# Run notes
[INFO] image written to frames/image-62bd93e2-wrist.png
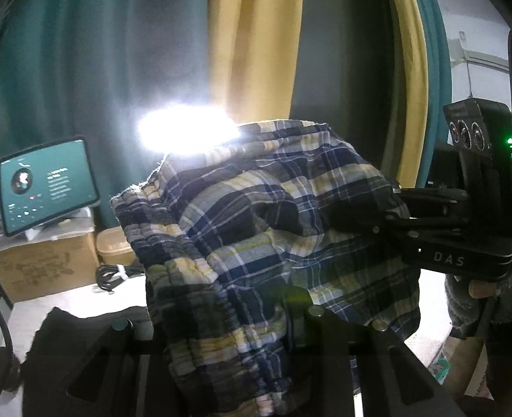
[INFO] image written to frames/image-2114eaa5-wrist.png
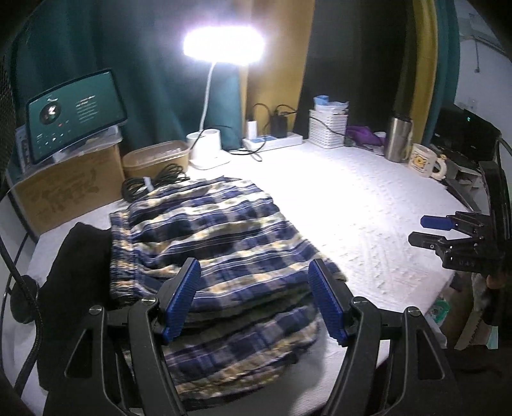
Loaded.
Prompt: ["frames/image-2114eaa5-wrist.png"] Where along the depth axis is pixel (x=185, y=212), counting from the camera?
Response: The depth is 23.6 cm.

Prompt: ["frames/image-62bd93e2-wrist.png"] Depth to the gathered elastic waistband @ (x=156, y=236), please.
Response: It's 7.7 cm away.

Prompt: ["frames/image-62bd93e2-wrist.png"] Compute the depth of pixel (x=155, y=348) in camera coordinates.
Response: Somewhere near 5.9 cm.

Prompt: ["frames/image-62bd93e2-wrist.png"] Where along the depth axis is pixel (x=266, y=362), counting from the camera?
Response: Roughly 6.6 cm.

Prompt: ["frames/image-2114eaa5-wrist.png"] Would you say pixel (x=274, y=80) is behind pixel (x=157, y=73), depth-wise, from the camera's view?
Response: Yes

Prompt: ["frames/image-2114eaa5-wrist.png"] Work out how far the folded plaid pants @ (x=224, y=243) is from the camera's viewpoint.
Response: Around 23.5 cm.

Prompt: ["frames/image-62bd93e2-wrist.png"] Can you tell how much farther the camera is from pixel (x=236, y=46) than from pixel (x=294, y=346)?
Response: That's about 33.5 cm.

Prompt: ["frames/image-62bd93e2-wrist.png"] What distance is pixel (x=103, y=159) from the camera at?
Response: Estimated at 37.4 cm.

